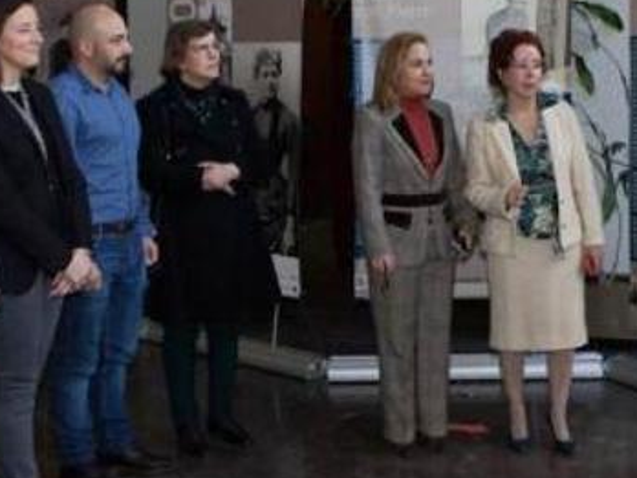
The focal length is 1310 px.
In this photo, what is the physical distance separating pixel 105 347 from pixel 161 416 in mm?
1066

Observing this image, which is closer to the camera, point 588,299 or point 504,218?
point 504,218

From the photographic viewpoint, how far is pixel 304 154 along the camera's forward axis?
6.69 metres

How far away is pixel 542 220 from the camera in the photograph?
14.9ft

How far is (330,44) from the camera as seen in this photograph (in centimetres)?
700

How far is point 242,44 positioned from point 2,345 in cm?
263

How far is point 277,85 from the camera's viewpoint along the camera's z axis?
19.1ft

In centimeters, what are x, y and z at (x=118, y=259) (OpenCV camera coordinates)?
(-63, 6, 425)

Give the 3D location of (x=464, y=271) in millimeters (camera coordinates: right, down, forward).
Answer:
(645, 147, 5797)

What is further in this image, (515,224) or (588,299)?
(588,299)

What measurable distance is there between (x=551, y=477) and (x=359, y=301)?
9.31ft

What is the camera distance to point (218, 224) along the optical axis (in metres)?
4.63

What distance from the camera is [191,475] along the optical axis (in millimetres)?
4618

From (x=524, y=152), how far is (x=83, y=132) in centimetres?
151

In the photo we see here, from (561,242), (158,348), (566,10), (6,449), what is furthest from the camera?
(158,348)

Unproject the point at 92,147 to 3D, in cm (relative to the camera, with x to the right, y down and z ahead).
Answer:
(-69, -28, 414)

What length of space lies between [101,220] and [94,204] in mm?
56

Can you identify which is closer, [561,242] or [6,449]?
[6,449]

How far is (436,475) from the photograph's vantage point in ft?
14.9

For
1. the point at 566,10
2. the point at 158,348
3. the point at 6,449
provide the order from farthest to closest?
the point at 158,348, the point at 566,10, the point at 6,449

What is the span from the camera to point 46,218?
144 inches

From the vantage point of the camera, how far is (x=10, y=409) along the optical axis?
3722 mm

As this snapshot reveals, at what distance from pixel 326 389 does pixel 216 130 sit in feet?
5.40
